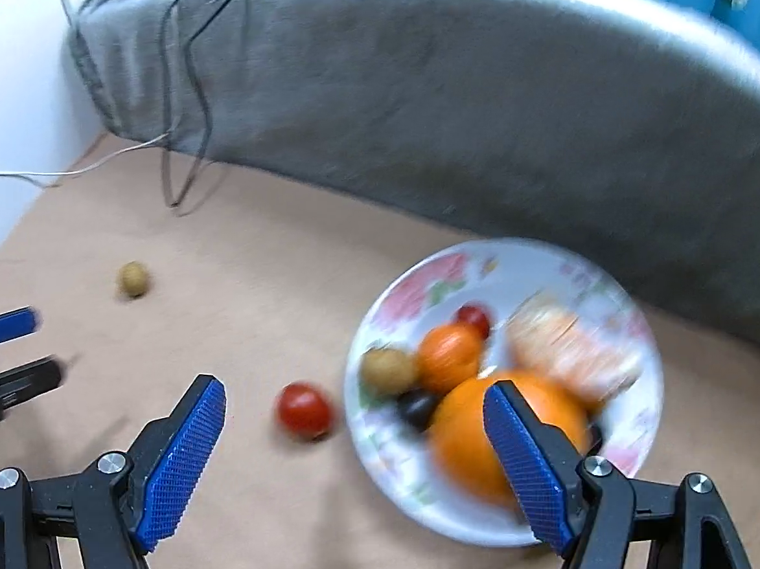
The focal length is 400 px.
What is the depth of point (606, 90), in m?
0.158
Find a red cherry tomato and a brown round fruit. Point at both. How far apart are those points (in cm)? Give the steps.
Red cherry tomato: at (304, 410), depth: about 20.0 cm
Brown round fruit: at (389, 371), depth: about 19.1 cm
Difference across the image: about 4.9 cm
Depth difference = 20.0 - 19.1 = 0.9 cm
Total distance = sqrt(difference across the image^2 + depth difference^2) = sqrt(4.9^2 + 0.9^2) = 5.0 cm
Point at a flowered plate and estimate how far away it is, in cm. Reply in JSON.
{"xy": [413, 284], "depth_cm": 23.9}
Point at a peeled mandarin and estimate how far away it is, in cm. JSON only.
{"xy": [575, 349], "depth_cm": 15.9}
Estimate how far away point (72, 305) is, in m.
0.286
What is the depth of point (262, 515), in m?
0.186
